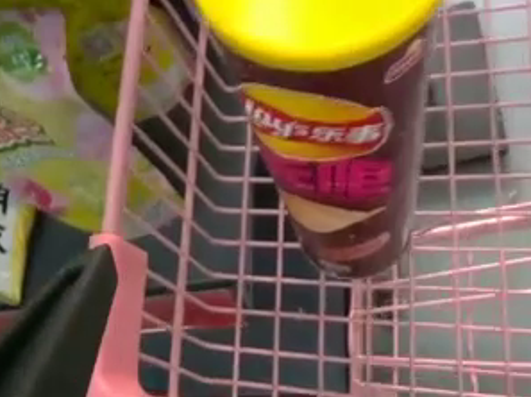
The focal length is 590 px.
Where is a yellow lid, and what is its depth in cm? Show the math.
Position in the image: (304, 16)
Opposite edges: (208, 17), (428, 17)
Size in pixels = 428 - 208 = 220 px
True size: about 5.3 cm
Depth = focal length * true size / size in pixels = 590 * 5.3 / 220 = 14.2 cm
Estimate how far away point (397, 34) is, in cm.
14.0
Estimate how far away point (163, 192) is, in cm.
46.0
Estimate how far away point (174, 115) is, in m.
0.499
